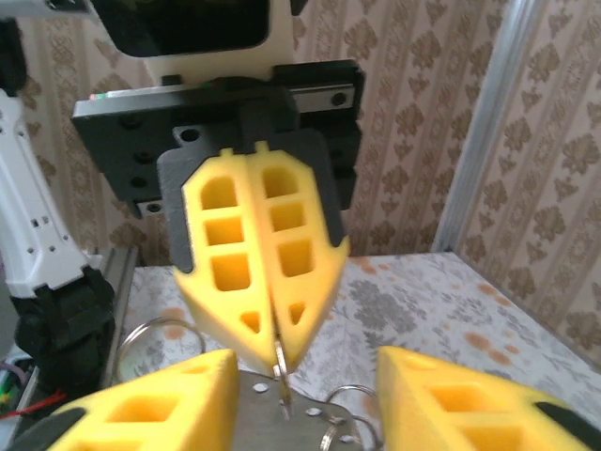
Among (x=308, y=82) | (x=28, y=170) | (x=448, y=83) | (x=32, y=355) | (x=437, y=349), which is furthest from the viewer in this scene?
(x=448, y=83)

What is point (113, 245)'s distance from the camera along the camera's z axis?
0.72 metres

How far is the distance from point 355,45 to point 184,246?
67.8cm

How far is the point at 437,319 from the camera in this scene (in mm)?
641

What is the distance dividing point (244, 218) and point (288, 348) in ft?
0.13

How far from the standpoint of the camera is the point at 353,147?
0.512ft

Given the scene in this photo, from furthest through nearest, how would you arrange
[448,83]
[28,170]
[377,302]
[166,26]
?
[448,83] → [377,302] → [28,170] → [166,26]

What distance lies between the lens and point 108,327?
0.47m

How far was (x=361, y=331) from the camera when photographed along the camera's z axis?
592mm

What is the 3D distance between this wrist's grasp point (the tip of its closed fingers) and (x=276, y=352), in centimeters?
0.9

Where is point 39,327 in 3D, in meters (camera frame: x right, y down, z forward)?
(-0.267, 0.104, 0.367)

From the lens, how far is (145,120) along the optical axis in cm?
11.9

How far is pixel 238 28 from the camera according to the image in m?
0.11

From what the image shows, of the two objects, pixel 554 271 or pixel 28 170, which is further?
pixel 554 271

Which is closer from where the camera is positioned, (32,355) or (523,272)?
(32,355)

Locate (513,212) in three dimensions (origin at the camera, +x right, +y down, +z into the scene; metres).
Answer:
(0.442, -0.026, 0.766)

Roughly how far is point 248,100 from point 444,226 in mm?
883

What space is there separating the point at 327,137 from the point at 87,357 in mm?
419

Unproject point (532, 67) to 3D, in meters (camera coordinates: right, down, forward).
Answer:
(0.452, -0.311, 0.713)

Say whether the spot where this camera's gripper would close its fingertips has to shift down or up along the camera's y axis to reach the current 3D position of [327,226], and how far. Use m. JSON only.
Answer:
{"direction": "up", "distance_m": 0.035}

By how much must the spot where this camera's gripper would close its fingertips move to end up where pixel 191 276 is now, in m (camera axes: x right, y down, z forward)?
(-0.032, -0.021, 0.008)

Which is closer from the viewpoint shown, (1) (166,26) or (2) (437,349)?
(1) (166,26)

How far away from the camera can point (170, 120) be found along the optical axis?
0.396ft

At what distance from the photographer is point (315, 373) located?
503mm

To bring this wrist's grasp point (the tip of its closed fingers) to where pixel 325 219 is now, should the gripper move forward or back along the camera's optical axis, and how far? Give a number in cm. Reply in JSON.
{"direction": "forward", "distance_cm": 1.8}

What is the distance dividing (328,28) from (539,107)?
434mm

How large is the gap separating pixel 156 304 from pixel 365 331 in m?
0.34
